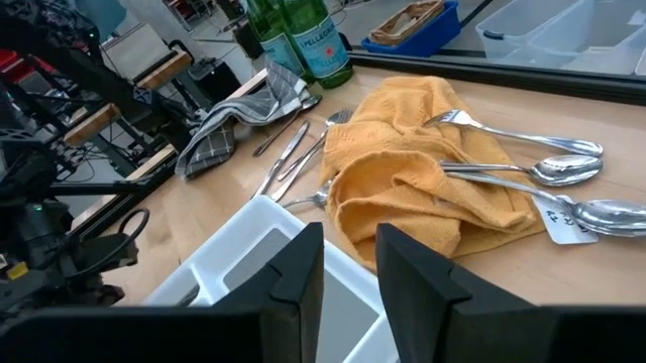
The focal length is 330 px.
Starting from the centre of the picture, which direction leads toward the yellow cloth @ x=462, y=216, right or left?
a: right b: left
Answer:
a
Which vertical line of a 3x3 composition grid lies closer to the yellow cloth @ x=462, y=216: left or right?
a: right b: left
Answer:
a
